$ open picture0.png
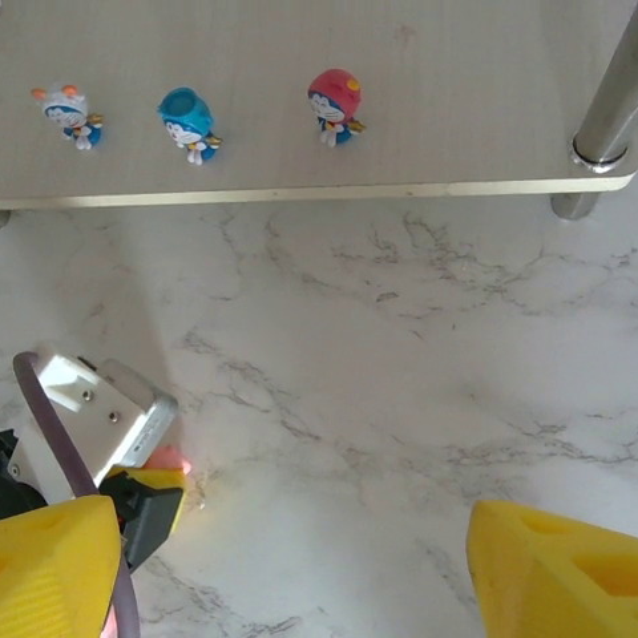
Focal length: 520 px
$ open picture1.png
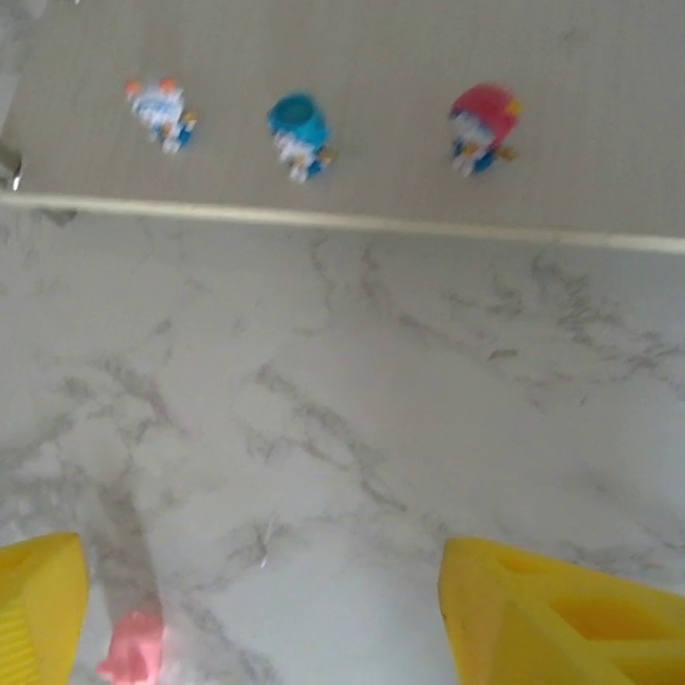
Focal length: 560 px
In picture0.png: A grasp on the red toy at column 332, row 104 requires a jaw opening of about 0.028 m.
